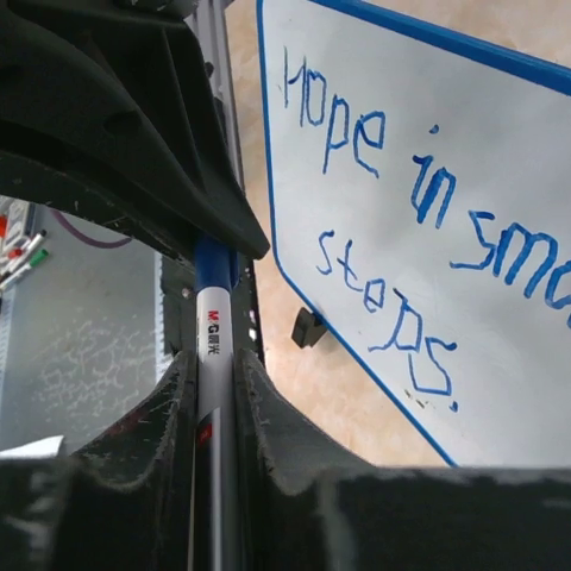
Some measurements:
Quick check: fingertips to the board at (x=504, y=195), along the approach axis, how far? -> 61mm
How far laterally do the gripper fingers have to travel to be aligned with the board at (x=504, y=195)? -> right 100mm
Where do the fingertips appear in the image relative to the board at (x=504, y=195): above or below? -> below
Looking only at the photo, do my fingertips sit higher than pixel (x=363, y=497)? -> yes
